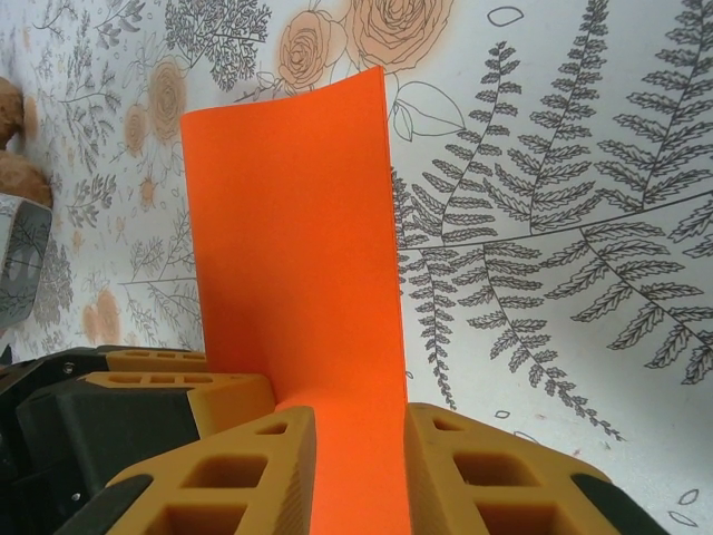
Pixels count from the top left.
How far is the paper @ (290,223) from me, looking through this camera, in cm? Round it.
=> 16 centimetres.
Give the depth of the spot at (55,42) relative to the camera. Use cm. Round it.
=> 33 centimetres.
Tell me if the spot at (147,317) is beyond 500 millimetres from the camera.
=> No.
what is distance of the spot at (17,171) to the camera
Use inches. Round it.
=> 14 inches.
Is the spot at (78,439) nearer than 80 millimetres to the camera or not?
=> No.
